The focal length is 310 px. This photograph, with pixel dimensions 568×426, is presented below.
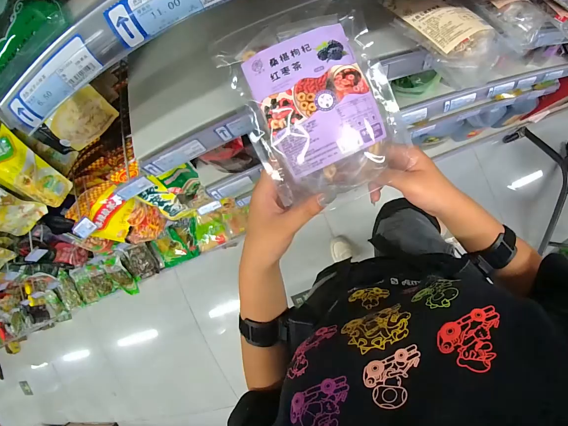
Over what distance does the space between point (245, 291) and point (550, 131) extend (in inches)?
66.52

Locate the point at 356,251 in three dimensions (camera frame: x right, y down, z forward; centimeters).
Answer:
(31.8, 17.3, 132.1)

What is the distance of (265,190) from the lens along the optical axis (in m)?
0.30

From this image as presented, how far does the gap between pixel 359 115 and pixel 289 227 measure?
125 millimetres

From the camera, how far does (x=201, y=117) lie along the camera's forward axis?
1.245 feet

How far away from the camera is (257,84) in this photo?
27.7 cm

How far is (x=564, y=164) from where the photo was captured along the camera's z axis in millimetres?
827

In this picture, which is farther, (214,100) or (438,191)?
(214,100)

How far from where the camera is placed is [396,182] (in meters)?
0.30

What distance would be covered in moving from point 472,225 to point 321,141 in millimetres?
193

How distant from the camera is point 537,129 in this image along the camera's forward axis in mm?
1108

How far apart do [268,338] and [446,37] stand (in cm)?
42.3

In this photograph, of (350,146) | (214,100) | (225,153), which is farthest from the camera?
(225,153)

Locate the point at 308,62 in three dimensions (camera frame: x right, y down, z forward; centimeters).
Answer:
(1.7, -14.1, 26.2)

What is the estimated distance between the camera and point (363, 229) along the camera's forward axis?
125.5 cm

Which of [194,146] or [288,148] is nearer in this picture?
[288,148]

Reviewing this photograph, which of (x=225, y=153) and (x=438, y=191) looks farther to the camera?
(x=225, y=153)

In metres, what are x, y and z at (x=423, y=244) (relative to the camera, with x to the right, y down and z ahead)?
(0.270, 0.063, 0.548)

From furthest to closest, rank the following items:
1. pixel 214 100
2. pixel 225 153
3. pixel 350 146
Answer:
pixel 225 153 > pixel 214 100 > pixel 350 146

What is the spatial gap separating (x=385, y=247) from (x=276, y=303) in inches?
14.34

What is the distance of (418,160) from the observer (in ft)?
0.98

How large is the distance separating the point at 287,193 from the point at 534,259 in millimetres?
313

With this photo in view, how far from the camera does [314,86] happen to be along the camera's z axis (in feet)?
0.87
